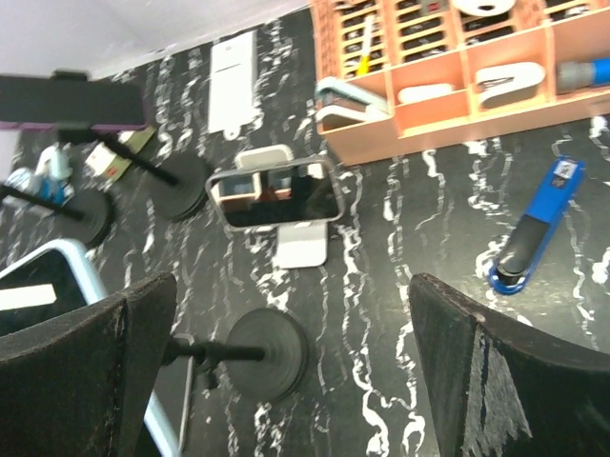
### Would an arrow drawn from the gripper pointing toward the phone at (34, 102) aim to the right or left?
left

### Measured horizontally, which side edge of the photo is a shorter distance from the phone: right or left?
left

